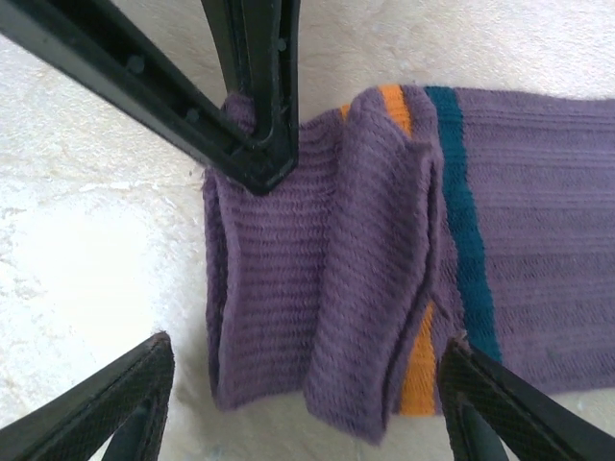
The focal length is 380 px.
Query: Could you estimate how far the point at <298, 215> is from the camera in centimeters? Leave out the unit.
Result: 10.5
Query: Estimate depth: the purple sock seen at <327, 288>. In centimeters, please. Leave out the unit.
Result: 10.2
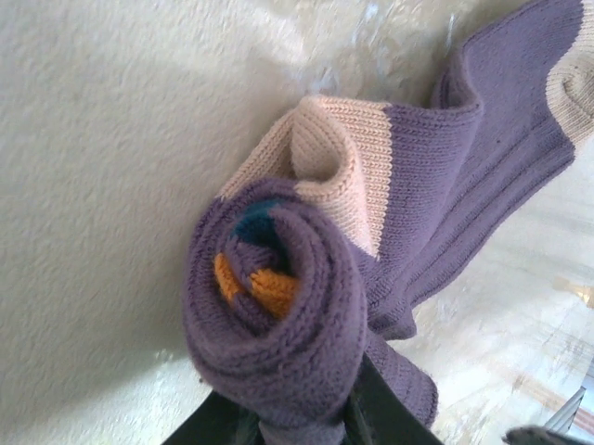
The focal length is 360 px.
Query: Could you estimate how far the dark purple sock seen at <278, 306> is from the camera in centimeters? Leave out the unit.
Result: 7.2
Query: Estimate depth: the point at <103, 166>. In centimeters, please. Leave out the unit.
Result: 6.9
